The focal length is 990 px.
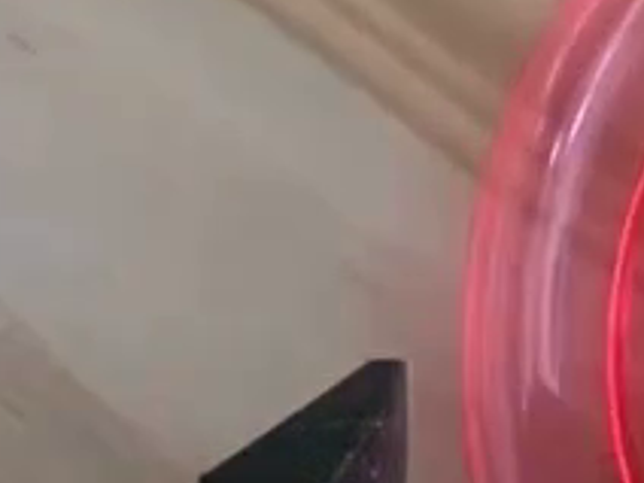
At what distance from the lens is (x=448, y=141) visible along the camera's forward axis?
0.128 metres

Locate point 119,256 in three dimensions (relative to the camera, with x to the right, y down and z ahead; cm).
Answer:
(-2.5, 0.2, 13.4)

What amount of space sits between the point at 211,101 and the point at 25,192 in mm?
27

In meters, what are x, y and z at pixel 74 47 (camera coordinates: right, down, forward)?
(-0.032, -0.026, 0.141)

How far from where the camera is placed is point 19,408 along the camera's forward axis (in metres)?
0.133

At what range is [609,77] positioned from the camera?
4.93 inches

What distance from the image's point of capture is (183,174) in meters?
0.135

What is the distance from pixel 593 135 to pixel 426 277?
0.093ft

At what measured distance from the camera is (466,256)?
0.409 feet

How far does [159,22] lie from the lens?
14.0cm

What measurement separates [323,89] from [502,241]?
31 millimetres

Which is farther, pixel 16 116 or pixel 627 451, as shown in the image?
pixel 16 116

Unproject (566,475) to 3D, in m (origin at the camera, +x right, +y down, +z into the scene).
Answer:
(0.030, 0.028, 0.117)

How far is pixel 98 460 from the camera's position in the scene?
13.0cm

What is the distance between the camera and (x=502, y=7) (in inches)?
5.12

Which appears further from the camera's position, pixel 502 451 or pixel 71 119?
pixel 71 119

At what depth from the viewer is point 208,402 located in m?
0.128
